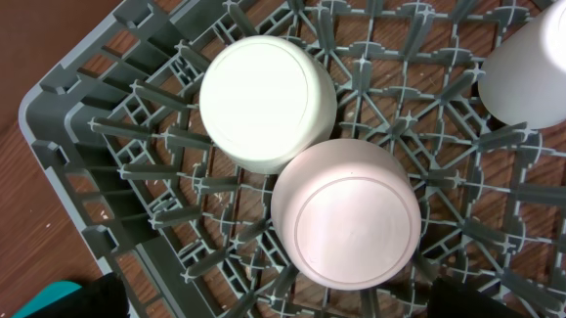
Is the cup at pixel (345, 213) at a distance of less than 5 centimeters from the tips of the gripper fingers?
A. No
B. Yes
A.

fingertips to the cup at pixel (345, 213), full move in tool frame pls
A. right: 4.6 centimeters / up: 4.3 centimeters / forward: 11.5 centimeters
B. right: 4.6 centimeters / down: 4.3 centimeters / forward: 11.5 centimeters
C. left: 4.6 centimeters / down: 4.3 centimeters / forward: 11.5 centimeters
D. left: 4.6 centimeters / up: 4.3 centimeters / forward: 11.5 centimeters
B.

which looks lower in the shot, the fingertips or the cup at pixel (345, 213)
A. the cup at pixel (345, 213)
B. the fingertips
B.

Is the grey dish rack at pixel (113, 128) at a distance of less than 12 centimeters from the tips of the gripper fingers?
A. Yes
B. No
B.

